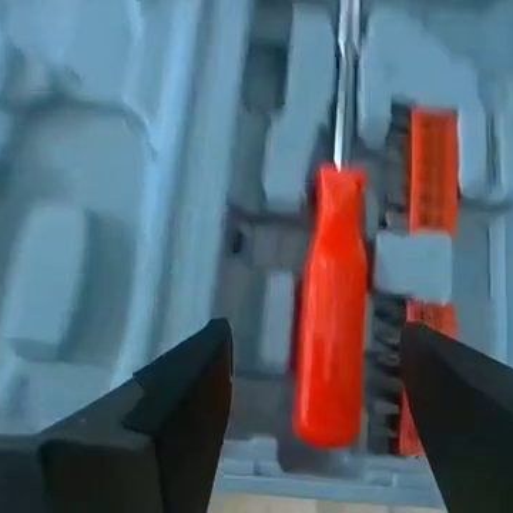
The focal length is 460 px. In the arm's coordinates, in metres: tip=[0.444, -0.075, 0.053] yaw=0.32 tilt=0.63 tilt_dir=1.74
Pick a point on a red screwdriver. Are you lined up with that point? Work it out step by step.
Red screwdriver: at (329, 324)
Where the gripper would land if lowered straight down: (292, 354)
Offset right in the picture ≈ 0.010 m
Offset up in the picture ≈ 0.008 m
Picture right, in the arm's axes = (cos(yaw), sin(yaw)) = (cos(0.32), sin(0.32)) = (0.949, 0.315)
Picture up, in the arm's axes = (-sin(yaw), cos(yaw)) = (-0.315, 0.949)
Move = offset right × picture right + offset up × picture up = 0.010 × (0.949, 0.315) + 0.008 × (-0.315, 0.949) = (0.007, 0.011) m
New position = tip + move = (0.444, -0.075) + (0.007, 0.011) = (0.451, -0.064) m
Length of the move = √(0.007² + 0.011²) = 0.013 m
Lined up (within 0.02 m)? 0.013 < 0.02, so yes
